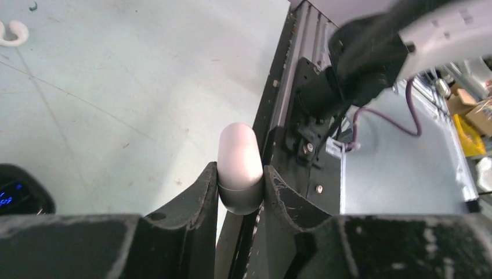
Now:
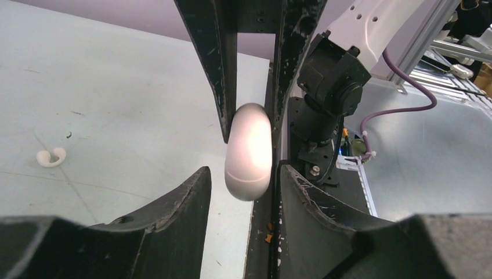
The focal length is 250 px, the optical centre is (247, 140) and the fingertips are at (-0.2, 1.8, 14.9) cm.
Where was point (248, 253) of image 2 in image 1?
[224, 220]
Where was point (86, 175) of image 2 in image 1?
[55, 74]
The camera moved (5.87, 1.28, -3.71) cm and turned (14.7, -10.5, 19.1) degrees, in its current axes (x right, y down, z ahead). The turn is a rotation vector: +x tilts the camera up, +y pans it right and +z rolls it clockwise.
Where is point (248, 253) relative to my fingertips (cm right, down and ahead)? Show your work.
Same point in image 1: (224, 220)
Lens distortion: small
Without the rotation = (224, 220) rotated by (-14.7, 10.5, -19.1) degrees = (312, 295)
Disparity in x = 312 - 248 = 64 px
Pixels from centre = 312 - 247 = 65 px
Depth = (focal length × move right - pixels from centre × move ahead) / disparity = (250 × 5.87 - 65 × (-3.71)) / 64 = (1467.5 - (-241.15)) / 64 = 1708.65 / 64 = 26.7 cm
Right of the camera = (x - centre x) × depth / focal length = (248 - 247) × 26.7 / 250 = 0.1 cm
Down from the camera = (y - centre y) × depth / focal length = (253 - 140) × 26.7 / 250 = 12.1 cm
Offset = (right, down, depth) - fingertips = (0.1, 12.1, 26.7) - (-0.2, 1.8, 14.9) = (0.3, 10.3, 11.8) cm
Between the fingers? no
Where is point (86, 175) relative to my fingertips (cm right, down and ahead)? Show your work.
Same point in image 1: (55, 74)
Lens distortion: small
Without the rotation = (55, 74) rotated by (-14.7, 10.5, -19.1) degrees = (120, 194)
Disparity in x = 120 - 86 = 34 px
Pixels from centre = 120 - 247 = -127 px
Depth = (focal length × move right - pixels from centre × move ahead) / disparity = (250 × 5.87 - (-127) × (-3.71)) / 34 = (1467.5 - 471.17) / 34 = 996.33 / 34 = 29.3 cm
Right of the camera ≈ -19.1 cm
Down from the camera ≈ 4.2 cm
Offset = (right, down, depth) - fingertips = (-19.1, 4.2, 29.3) - (-0.2, 1.8, 14.9) = (-18.9, 2.4, 14.4) cm
Between the fingers? no
